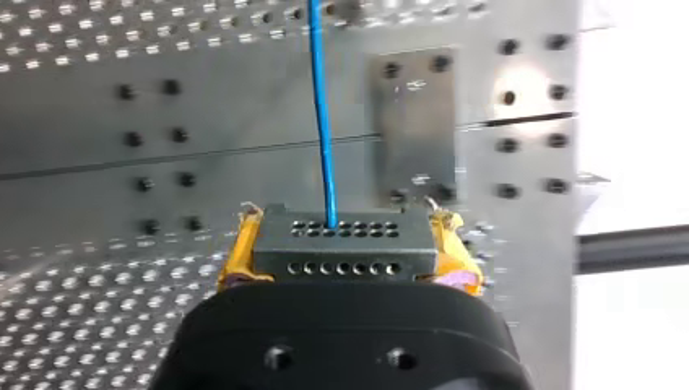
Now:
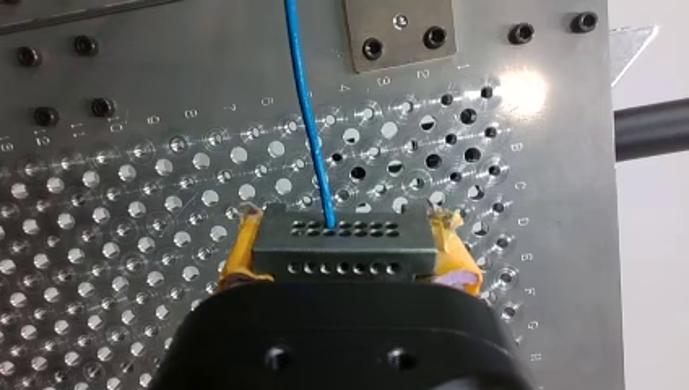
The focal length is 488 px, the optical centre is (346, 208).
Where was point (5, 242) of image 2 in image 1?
[113, 316]
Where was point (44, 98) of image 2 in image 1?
[152, 212]
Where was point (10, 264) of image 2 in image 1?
[115, 331]
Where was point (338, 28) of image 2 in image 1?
[373, 177]
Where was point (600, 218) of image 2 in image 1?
[562, 327]
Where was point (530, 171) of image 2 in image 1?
[511, 288]
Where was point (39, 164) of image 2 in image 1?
[144, 261]
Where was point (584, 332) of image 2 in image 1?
out of view
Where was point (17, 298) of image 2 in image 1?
[117, 356]
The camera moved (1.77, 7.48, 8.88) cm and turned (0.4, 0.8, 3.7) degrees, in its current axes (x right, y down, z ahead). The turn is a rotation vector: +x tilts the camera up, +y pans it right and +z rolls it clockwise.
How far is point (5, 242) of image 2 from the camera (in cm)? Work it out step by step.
Same point in image 1: (113, 316)
Lens distortion: small
With the camera's turn undone = (113, 316) rotated by (-0.4, -0.8, -3.7) degrees = (112, 335)
Parallax in x = 112 - 5 = 107 px
Pixels from centre = 112 - 346 = -234 px
Depth = (focal length × move right - pixels from centre × move ahead) / parallax = (488 × 1.77 - (-234) × 8.88) / 107 = (863.76 - (-2077.92)) / 107 = 2941.68 / 107 = 27.5 cm
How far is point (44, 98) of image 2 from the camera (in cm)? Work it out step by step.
Same point in image 1: (152, 212)
Lens distortion: small
With the camera's turn undone = (152, 212) rotated by (-0.4, -0.8, -3.7) degrees = (145, 228)
Parallax in y = 228 - 98 = 130 px
Pixels from centre = 228 - 208 = 20 px
Depth = (focal length × move down - pixels from centre × move ahead) / parallax = (488 × 7.48 - 20 × 8.88) / 130 = (3650.24 - 177.6) / 130 = 3472.64 / 130 = 26.7 cm
